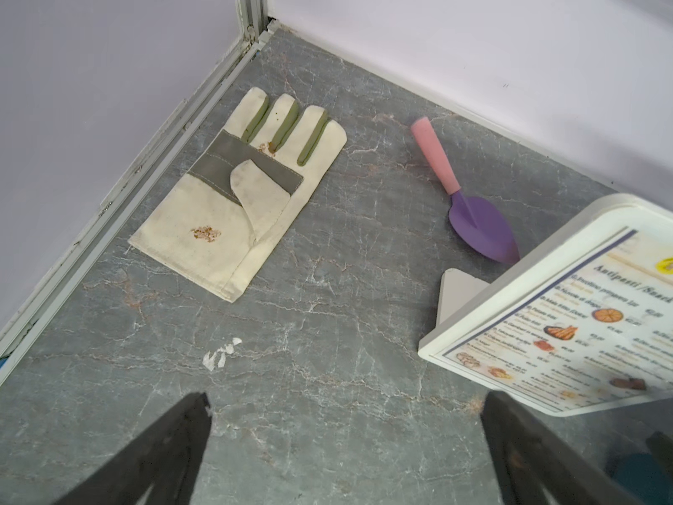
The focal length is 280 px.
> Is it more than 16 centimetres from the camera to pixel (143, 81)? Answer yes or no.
Yes.
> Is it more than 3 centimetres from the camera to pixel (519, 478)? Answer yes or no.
Yes.
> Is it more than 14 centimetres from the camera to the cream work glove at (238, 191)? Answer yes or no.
Yes.
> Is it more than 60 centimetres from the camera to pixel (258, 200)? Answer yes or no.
No.
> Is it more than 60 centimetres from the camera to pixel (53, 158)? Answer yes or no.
No.
